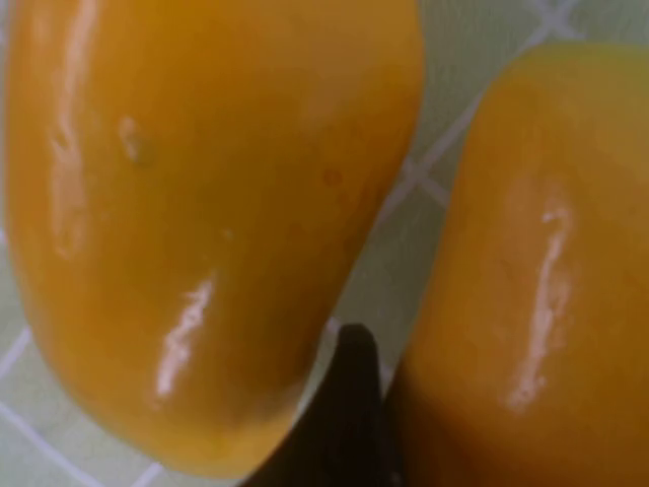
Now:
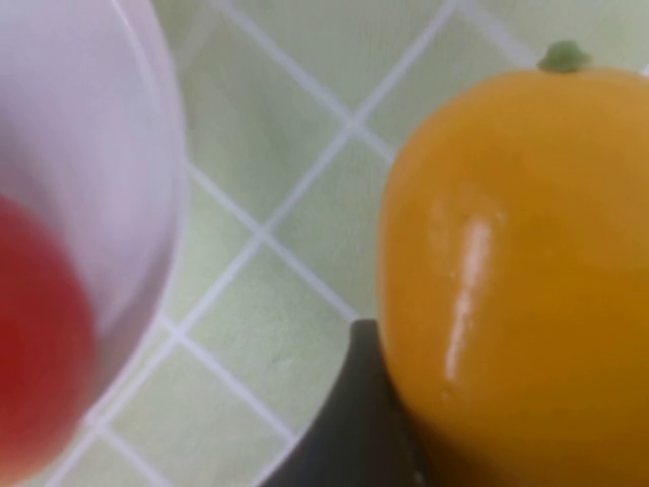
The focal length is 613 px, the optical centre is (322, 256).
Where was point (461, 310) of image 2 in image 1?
moved
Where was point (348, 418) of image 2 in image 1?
on the gripper
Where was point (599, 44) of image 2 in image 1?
out of view
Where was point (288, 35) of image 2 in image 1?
out of view
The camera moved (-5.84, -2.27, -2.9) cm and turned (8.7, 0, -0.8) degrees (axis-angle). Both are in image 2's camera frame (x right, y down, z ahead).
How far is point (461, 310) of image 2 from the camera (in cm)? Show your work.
Match in image 1: it moved, so can't triangulate
Estimated depth ≈ 8.4 cm
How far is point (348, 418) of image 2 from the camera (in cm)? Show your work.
Match in image 1: it moves with the camera, so can't triangulate
Estimated depth ≈ 8.0 cm
